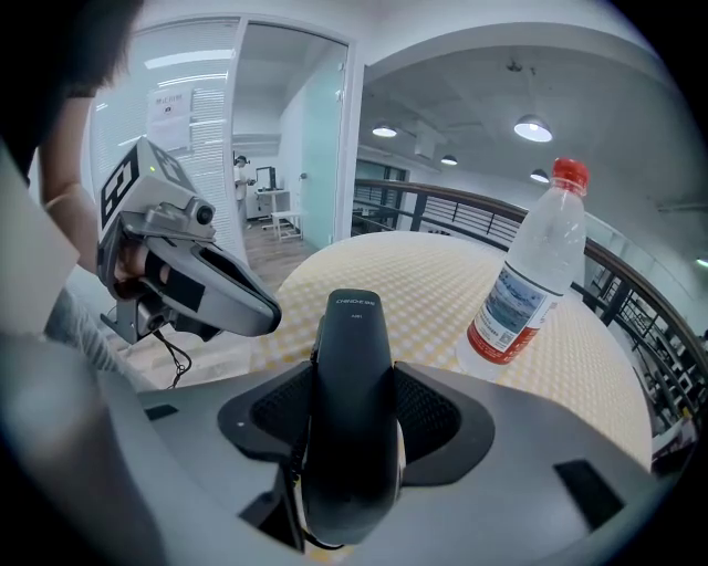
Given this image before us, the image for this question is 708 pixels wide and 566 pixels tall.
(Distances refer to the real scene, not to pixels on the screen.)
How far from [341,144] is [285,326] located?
5.434 feet

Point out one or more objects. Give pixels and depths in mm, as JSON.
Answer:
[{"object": "black handset", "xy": [355, 331], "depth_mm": 121}]

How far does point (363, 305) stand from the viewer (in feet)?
0.45

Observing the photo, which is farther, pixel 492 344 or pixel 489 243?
pixel 489 243

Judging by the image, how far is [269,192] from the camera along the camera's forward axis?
289.9 centimetres

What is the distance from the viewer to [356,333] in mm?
120

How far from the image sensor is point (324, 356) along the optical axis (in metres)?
0.11

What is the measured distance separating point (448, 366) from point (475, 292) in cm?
22.3

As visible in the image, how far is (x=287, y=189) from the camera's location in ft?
10.49

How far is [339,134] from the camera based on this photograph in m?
1.21

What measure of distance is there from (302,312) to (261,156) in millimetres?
4807

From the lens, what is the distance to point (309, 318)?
0.23 meters

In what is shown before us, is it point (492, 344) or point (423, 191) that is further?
point (423, 191)

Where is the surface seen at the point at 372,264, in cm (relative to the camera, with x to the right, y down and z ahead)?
(4.8, -4.0, 39.6)

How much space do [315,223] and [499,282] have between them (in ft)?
7.04

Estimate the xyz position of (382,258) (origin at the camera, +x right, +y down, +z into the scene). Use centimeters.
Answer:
(7.9, -6.2, 43.6)

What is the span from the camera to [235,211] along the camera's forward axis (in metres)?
1.08

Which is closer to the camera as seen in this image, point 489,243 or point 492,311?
point 492,311
